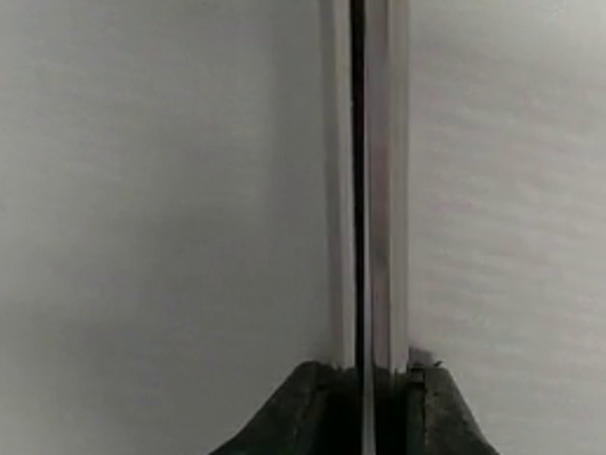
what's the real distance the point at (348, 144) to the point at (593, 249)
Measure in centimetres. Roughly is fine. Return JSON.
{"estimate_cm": 4}
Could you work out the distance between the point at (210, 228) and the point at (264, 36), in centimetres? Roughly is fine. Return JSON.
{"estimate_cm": 3}
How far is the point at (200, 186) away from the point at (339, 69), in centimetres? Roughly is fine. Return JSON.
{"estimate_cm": 3}
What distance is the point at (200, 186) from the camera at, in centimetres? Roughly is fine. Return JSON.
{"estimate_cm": 14}
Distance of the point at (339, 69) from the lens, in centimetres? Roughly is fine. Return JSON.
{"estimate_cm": 13}
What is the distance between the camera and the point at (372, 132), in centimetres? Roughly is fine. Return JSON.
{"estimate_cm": 13}
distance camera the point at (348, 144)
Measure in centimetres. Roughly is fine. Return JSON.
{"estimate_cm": 14}
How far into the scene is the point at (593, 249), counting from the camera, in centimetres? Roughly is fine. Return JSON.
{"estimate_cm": 14}
